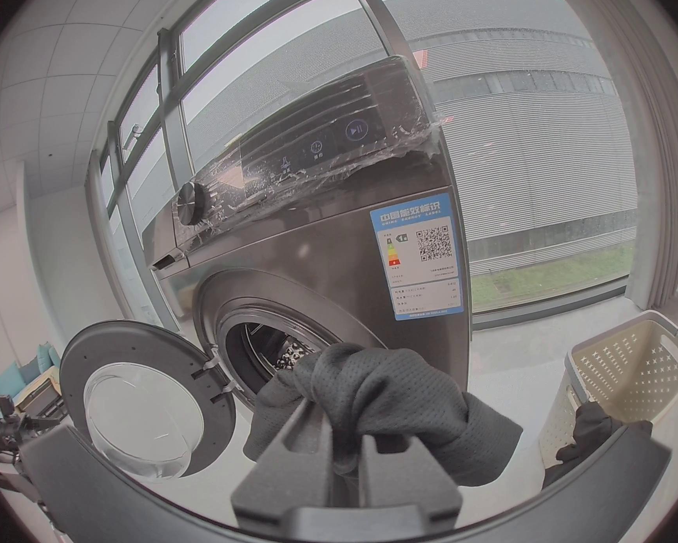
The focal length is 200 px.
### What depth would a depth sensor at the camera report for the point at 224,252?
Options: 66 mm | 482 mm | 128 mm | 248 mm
248 mm

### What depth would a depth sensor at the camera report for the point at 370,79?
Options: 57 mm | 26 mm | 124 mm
124 mm

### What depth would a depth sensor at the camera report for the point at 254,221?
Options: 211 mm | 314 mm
211 mm

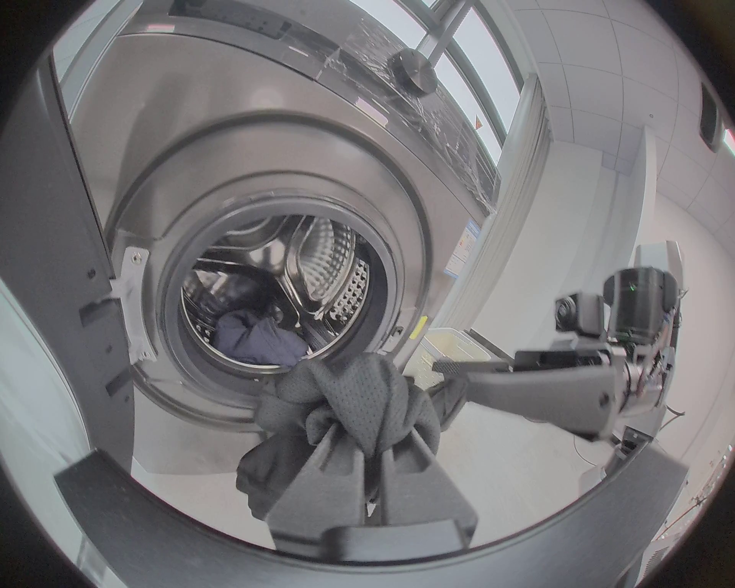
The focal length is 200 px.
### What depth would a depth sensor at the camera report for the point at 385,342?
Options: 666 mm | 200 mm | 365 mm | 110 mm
365 mm

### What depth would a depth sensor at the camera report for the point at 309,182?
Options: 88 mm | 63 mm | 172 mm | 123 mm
172 mm

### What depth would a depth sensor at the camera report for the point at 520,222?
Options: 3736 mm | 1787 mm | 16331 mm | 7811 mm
1787 mm

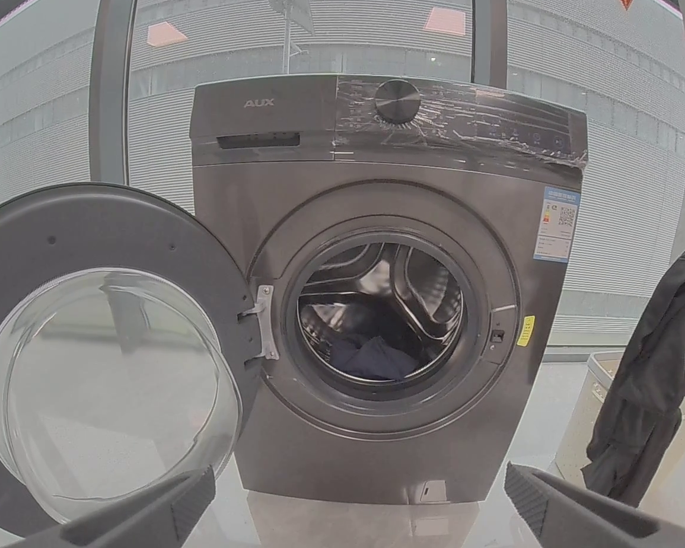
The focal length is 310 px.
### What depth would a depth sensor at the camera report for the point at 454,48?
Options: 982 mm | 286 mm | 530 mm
982 mm

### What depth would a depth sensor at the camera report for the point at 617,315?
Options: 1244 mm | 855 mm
1244 mm

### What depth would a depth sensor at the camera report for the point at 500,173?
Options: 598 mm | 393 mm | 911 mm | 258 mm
393 mm

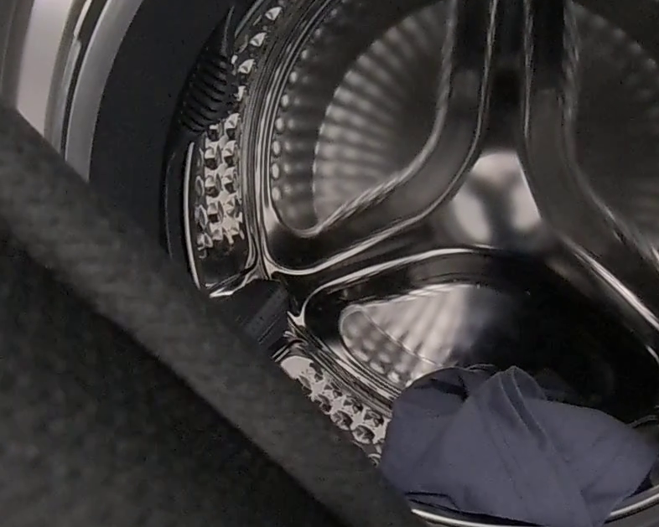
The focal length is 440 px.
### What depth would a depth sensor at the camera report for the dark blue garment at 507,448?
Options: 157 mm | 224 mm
224 mm

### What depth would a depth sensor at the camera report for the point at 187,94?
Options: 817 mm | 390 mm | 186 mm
186 mm

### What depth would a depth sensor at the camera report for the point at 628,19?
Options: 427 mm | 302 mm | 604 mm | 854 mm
302 mm

